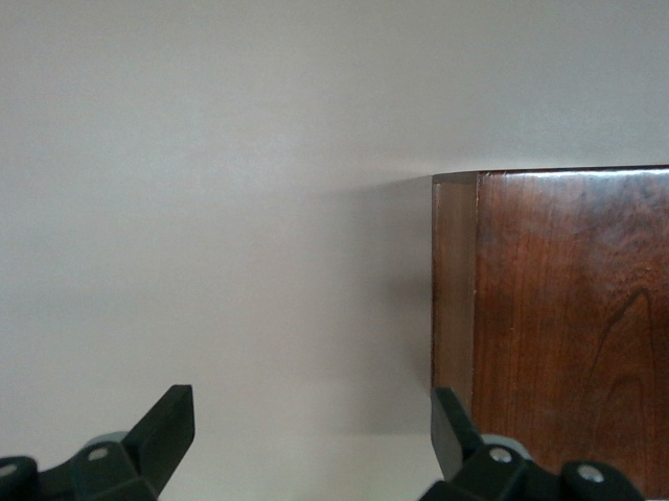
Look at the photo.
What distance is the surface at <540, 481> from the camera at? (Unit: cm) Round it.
10 centimetres or so.
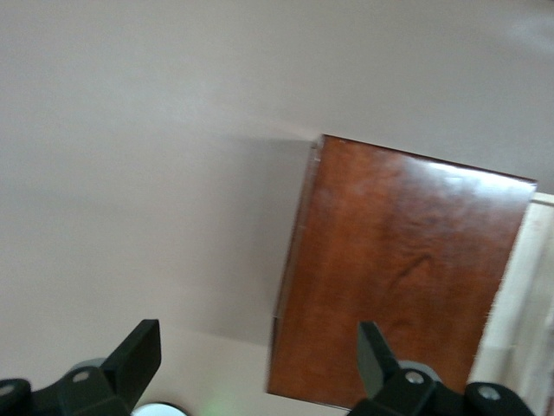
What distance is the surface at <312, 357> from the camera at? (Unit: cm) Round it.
44 centimetres or so.
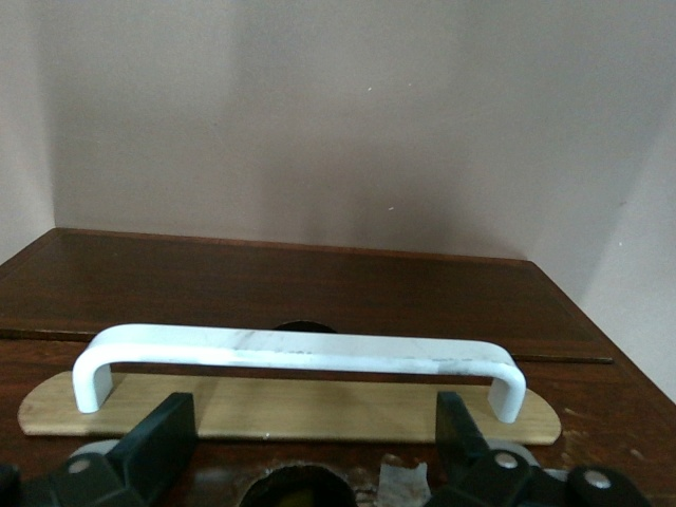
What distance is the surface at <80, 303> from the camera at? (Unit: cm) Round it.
21 centimetres or so.
